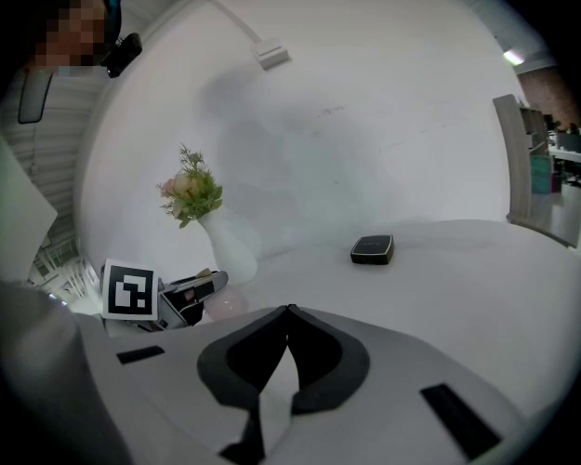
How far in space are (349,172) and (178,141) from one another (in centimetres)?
56.0

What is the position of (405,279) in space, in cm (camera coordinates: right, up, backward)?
(15.2, -6.1, -14.9)

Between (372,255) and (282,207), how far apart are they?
0.270 metres

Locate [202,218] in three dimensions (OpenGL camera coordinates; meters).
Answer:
(-0.207, 0.035, -0.297)

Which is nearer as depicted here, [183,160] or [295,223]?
[183,160]

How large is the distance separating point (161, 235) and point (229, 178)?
1.427 ft

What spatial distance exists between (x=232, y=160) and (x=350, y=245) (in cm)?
39.0

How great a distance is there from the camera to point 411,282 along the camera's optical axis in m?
0.141

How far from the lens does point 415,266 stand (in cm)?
15.7

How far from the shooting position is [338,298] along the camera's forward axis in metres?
0.179

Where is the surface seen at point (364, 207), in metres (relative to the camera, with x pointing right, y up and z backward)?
(0.210, 0.070, -0.369)

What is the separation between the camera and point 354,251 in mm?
230

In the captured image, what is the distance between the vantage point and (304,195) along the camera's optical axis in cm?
37.9

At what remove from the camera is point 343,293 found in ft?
0.605

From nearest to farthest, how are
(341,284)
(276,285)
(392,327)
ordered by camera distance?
(392,327) → (341,284) → (276,285)

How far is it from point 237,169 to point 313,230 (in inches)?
11.20

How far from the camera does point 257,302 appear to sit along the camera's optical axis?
0.247 meters

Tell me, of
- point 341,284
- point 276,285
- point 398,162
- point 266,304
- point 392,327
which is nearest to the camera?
point 392,327

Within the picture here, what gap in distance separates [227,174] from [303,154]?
0.228 m

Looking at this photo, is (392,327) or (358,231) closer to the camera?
(392,327)

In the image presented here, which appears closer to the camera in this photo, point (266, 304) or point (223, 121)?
point (266, 304)

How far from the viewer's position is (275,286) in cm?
27.3

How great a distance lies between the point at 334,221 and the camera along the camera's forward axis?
1.285ft
